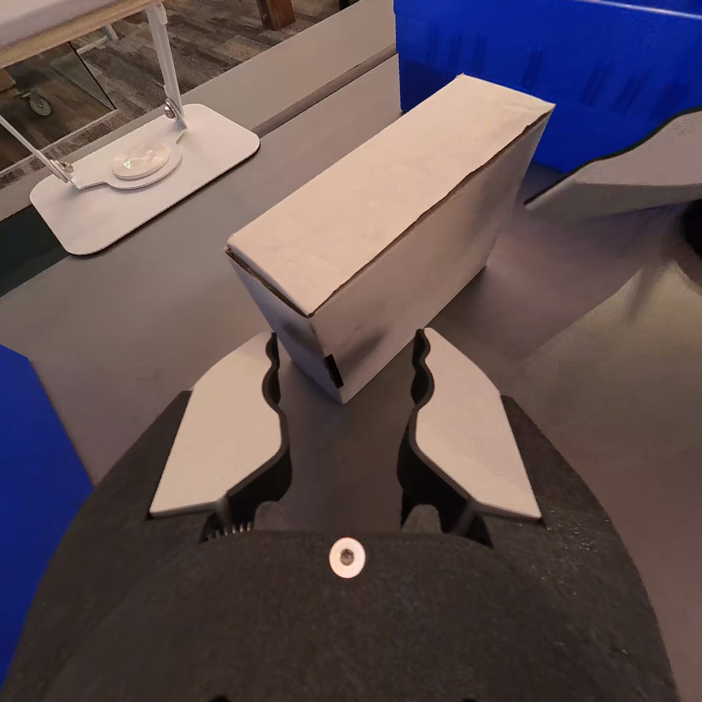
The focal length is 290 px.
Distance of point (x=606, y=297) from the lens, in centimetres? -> 20.6 centimetres
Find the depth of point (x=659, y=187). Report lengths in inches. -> 3.7 inches
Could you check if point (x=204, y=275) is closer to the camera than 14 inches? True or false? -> true
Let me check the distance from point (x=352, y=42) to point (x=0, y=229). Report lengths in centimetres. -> 49.6 centimetres
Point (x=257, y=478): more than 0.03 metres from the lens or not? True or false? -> true
